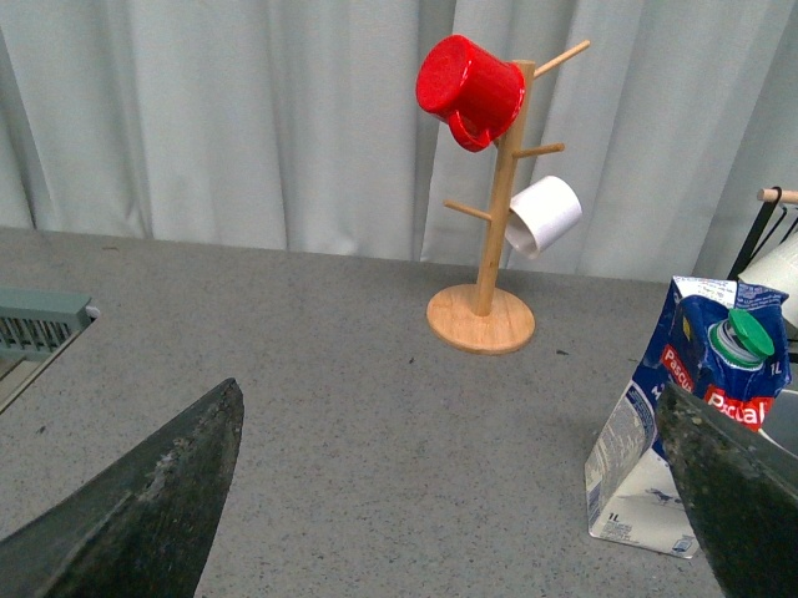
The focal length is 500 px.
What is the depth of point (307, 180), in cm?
68.6
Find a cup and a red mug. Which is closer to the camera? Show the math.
Cup: at (544, 211), depth ≈ 51.9 cm
Red mug: at (469, 87), depth ≈ 40.4 cm
Depths: 40.4 < 51.9
Closer to the camera: red mug
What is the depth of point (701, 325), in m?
0.284
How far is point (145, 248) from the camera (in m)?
0.718
